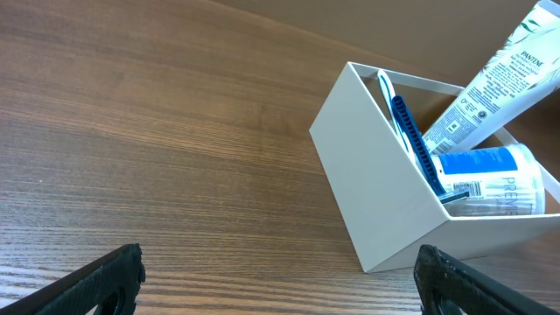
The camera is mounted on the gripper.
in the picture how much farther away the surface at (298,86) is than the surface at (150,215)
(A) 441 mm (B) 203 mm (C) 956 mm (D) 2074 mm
(B)
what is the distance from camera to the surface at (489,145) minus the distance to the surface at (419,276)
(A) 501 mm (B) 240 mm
(B)
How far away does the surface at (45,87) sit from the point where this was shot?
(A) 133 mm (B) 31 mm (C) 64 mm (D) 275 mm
(D)
